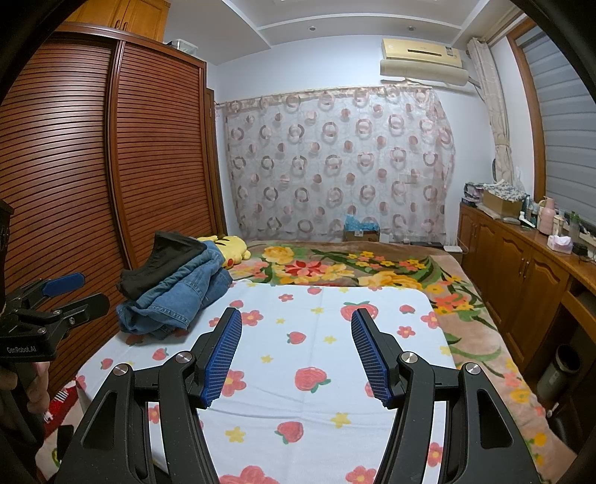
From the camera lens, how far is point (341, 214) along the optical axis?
217.8cm

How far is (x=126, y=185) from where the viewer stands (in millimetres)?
741

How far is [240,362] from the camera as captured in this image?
36.1 centimetres

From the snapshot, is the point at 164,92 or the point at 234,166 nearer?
the point at 164,92

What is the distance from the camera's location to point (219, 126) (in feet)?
6.900

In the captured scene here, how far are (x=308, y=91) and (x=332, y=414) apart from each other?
7.684 feet

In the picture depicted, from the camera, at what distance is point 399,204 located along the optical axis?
6.498 feet

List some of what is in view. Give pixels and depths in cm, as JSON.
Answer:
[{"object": "yellow plush toy", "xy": [231, 250], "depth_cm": 128.1}]

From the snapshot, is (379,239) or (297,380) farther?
(379,239)

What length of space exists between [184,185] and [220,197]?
1.438 ft

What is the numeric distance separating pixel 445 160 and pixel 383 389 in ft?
7.600

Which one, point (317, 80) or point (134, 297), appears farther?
point (317, 80)

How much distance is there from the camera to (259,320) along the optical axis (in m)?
0.472

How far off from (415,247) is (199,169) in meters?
1.477

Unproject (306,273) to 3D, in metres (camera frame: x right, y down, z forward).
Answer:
(0.055, 0.097, 1.228)

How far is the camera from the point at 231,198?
2392 millimetres

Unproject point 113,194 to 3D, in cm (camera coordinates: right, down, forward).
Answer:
(-72.3, -24.1, 68.3)

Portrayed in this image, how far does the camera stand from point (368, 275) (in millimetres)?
1149
